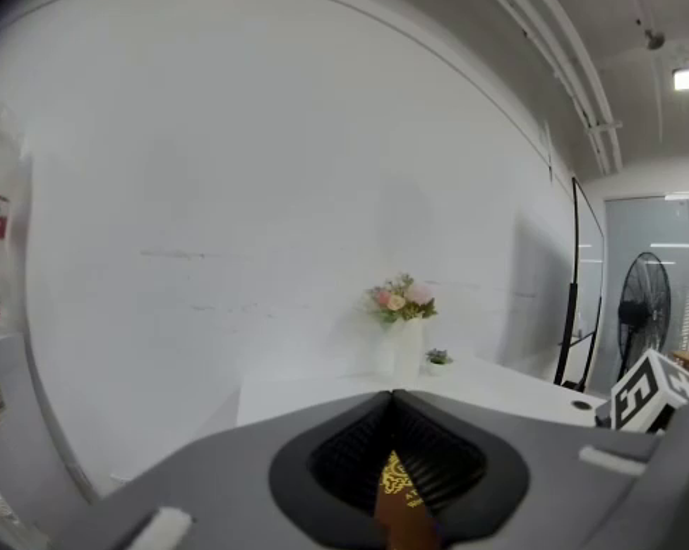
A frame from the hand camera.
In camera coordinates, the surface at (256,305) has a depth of 50.6 cm.
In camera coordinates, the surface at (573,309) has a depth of 64.0 cm.
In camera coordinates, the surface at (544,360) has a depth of 119.3 cm.
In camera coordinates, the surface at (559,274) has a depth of 125.1 cm.
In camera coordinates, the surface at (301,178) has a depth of 54.0 cm.
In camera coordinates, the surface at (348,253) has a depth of 58.7 cm.
